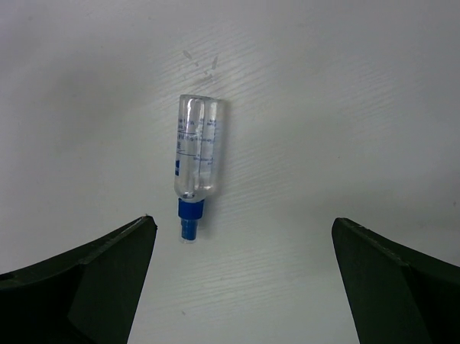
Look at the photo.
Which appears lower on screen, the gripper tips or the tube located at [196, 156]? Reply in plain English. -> In the camera image, the gripper tips appear lower than the tube located at [196, 156].
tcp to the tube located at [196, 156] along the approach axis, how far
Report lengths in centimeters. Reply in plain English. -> Depth-wise, along the approach, the tube located at [196, 156] lies in front of the fingers by 9.7 cm.
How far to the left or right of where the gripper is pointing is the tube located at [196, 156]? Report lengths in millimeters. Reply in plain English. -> The lateral shift required before the jaws line up with the tube located at [196, 156] is 38 mm to the left.
